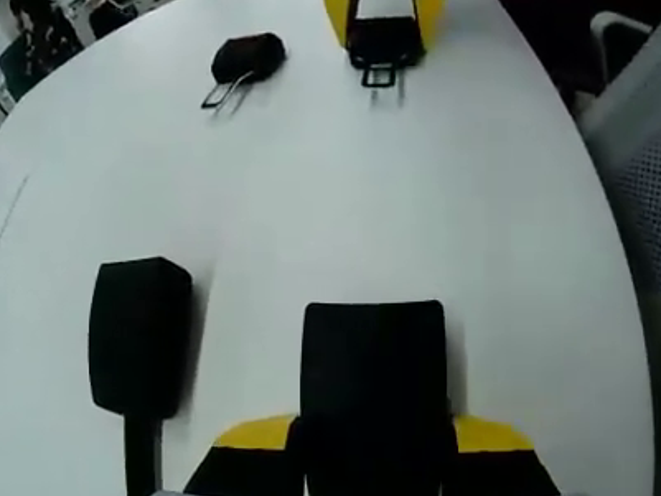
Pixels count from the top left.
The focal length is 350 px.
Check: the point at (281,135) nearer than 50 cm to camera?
yes

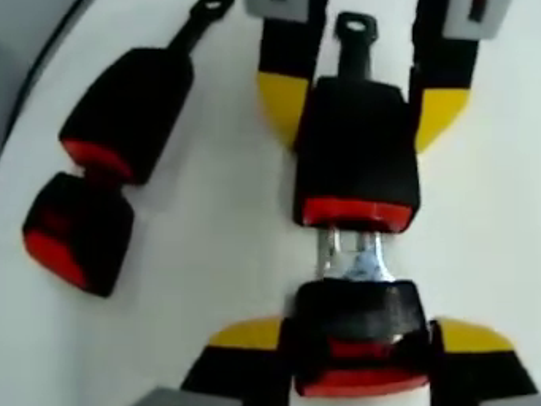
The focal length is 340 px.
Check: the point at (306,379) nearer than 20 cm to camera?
yes

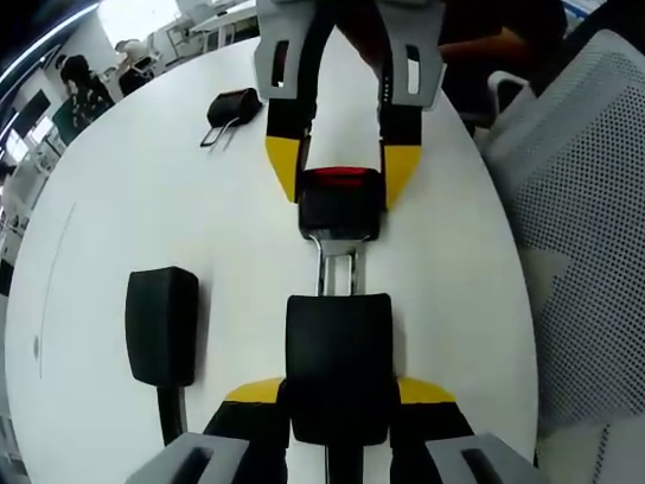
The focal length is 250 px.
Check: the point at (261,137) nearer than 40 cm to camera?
yes

